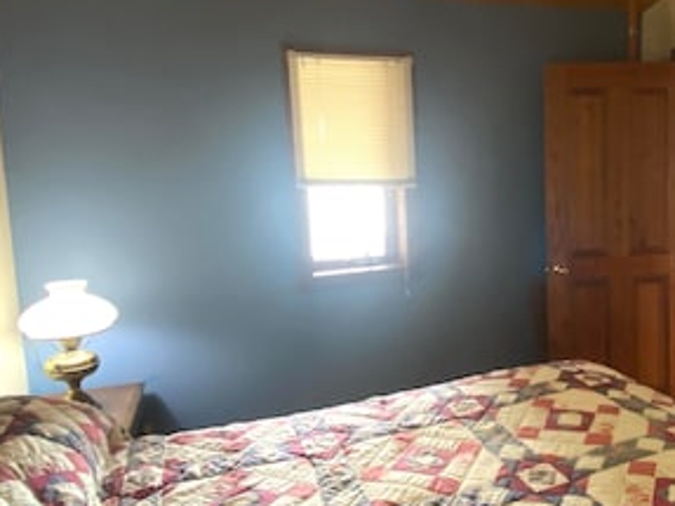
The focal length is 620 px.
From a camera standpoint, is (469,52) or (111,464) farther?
(469,52)

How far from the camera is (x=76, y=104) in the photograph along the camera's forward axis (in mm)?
2784

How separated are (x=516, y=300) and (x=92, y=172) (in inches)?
82.5

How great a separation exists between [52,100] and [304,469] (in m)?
1.90

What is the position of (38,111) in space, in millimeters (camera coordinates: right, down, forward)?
(-1138, -571, 2764)

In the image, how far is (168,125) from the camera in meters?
2.86

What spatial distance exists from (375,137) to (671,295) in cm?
175

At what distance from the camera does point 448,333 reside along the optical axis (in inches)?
127

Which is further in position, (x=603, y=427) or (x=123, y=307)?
(x=123, y=307)

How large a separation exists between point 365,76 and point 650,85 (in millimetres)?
1439

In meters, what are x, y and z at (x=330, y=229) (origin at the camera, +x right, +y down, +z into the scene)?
(0.00, -0.12, 3.16)

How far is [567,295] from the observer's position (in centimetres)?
296

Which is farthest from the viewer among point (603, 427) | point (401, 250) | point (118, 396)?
point (401, 250)

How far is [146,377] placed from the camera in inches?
117

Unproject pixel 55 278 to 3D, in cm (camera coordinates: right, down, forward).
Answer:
(-110, 10, 285)

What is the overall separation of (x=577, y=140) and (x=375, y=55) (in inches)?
42.4

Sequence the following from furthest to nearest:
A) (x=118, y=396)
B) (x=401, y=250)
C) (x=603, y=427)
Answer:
(x=401, y=250)
(x=118, y=396)
(x=603, y=427)

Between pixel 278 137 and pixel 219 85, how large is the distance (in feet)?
1.08

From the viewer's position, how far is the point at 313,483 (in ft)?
5.28

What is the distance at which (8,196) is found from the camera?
109 inches

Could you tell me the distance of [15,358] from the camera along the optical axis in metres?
2.78

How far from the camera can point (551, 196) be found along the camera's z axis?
2.95m

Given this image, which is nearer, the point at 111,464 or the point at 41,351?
the point at 111,464
